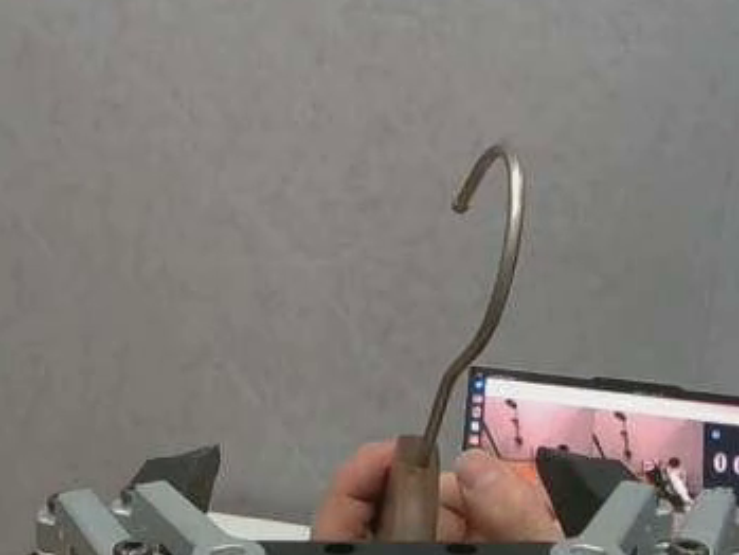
d(the surface at (x=691, y=45), the surface at (x=331, y=202)) - 18.7 inches
the surface at (x=259, y=215) observed depth - 42.1 inches
depth of the surface at (x=185, y=155) - 42.1 inches
distance from the surface at (x=157, y=30) to the surface at (x=185, y=155) - 6.5 inches
